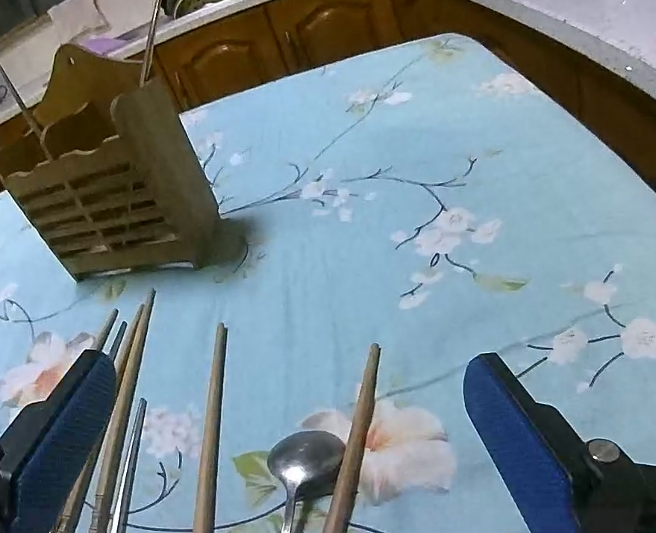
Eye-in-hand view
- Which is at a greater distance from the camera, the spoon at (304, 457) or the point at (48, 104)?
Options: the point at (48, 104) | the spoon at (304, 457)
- the point at (48, 104)
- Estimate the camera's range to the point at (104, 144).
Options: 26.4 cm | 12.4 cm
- 26.4 cm
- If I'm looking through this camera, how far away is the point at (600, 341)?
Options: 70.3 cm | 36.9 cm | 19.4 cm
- 19.4 cm
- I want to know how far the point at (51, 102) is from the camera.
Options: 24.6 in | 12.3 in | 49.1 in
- 12.3 in
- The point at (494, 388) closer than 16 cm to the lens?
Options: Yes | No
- Yes
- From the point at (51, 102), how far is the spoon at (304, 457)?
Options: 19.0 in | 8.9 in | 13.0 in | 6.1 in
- 13.0 in
